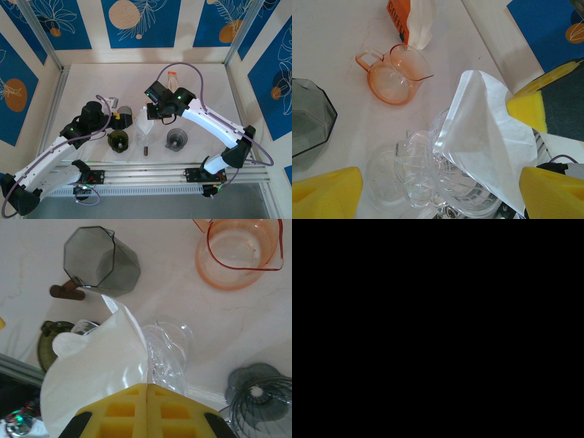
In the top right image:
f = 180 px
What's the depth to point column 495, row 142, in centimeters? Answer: 16.0cm
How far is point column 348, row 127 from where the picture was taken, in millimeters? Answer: 293mm
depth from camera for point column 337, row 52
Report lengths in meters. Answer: 0.331m
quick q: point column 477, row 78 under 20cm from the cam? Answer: Yes
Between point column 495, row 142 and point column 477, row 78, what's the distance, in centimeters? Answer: 5.9cm
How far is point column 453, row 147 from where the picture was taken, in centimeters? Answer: 16.4cm
